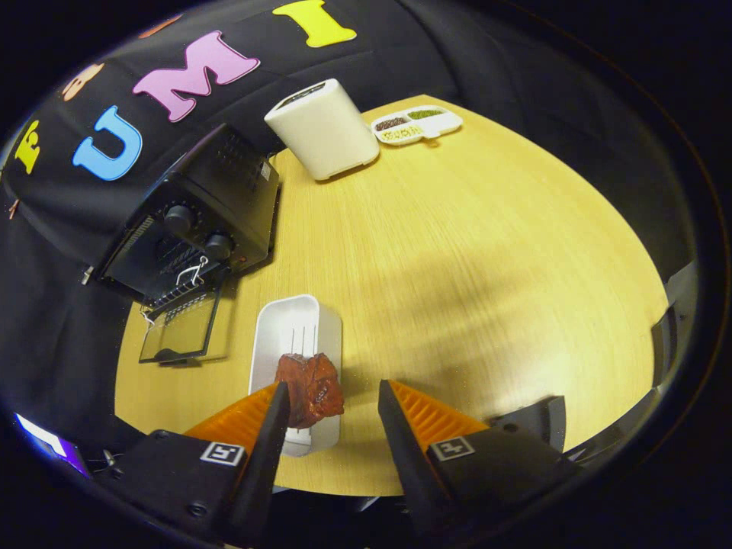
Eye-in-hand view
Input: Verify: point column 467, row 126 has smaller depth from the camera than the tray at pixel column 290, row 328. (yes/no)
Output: no
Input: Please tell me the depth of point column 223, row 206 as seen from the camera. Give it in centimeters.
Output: about 24.7 cm
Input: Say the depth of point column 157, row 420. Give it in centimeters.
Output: about 25.2 cm
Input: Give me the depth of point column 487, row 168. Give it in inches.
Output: about 10.4 in
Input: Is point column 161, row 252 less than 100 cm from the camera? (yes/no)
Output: yes
